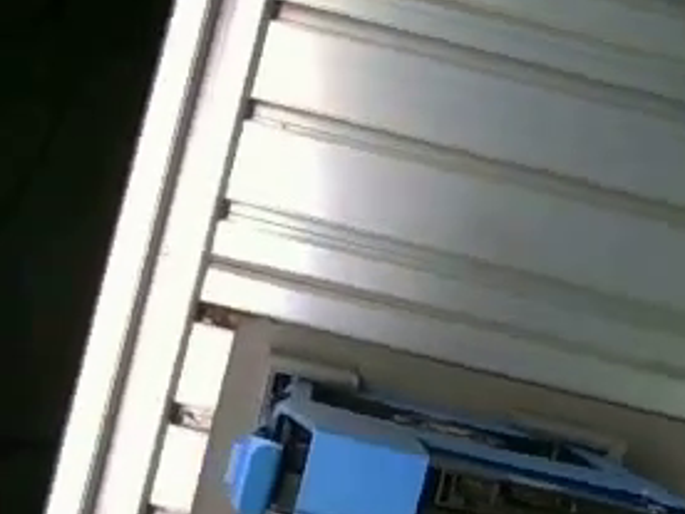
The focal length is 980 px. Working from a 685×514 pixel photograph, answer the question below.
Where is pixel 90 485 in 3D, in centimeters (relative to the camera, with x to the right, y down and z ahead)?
(-9.4, 8.5, 36.6)

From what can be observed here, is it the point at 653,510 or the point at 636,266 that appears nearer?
the point at 653,510

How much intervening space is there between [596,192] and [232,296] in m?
0.144

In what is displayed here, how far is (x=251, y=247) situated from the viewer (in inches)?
14.59

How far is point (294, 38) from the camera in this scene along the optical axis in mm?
373

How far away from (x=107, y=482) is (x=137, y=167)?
0.119 metres

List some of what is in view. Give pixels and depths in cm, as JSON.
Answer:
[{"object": "ribbed metal table", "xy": [673, 33], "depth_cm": 37.6}]

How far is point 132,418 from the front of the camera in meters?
0.368

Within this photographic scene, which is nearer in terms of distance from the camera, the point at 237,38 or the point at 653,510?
the point at 653,510

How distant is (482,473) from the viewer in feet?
0.728

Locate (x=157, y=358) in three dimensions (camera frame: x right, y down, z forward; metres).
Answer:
(-0.069, 0.038, 0.368)

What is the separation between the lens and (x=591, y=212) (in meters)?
0.373

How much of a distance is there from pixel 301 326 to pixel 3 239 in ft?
2.900

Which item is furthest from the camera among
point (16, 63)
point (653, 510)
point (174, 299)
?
point (16, 63)

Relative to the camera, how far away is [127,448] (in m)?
0.367

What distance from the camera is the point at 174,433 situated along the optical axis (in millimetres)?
367

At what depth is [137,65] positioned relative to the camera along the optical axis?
1180 millimetres

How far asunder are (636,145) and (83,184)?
90.1cm
